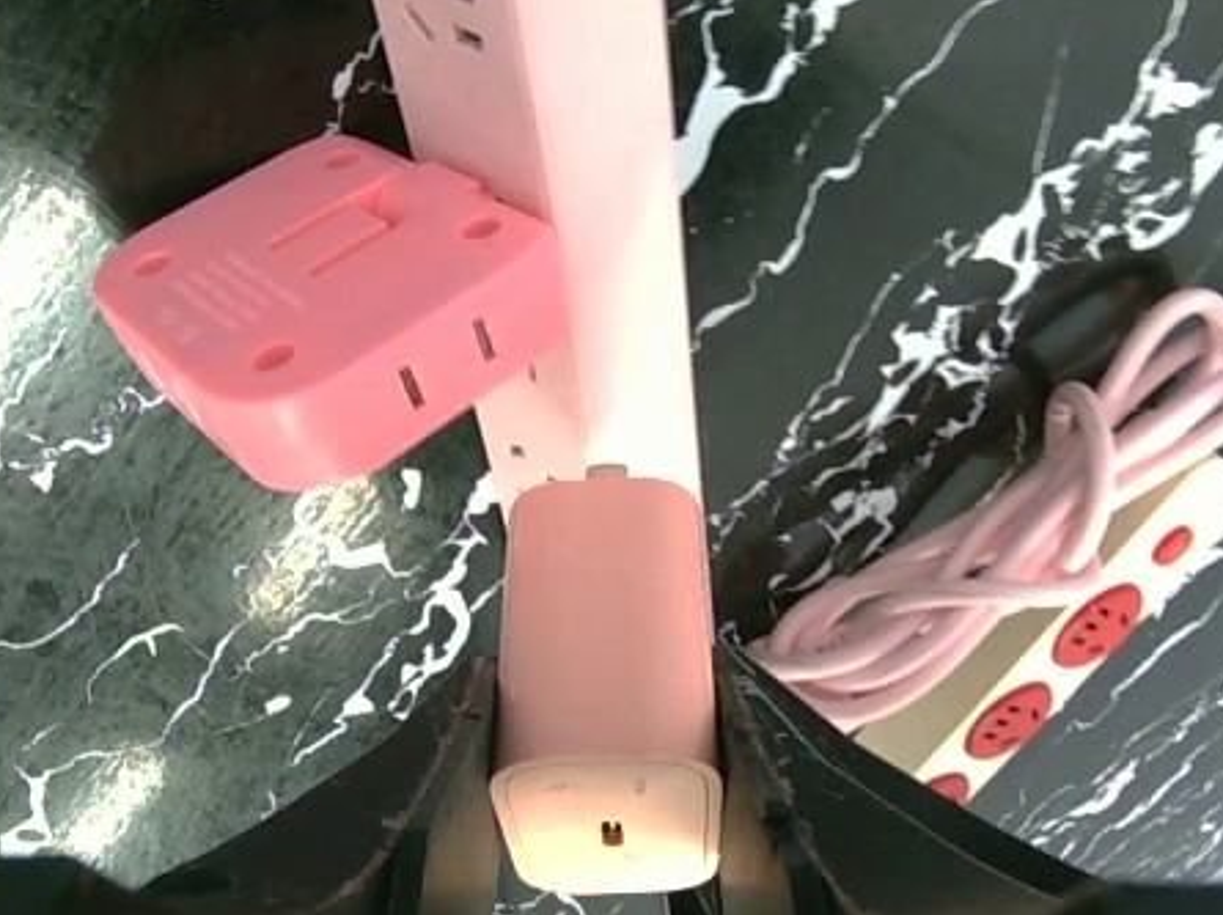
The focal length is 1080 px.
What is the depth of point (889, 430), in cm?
29.8
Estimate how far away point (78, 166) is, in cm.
17.3
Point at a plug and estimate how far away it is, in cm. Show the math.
Pixel: (344, 298)
Edge pixels: (179, 406), (487, 194)
Span in the image = sqrt((487 - 179)^2 + (406 - 194)^2) = 374 px
Real span ≈ 5.4 cm
Distance = focal length * real span / span in the image = 1080 * 5.4 / 374 = 15.6 cm
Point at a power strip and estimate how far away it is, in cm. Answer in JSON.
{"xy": [957, 737], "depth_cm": 36.6}
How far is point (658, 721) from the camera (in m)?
0.124
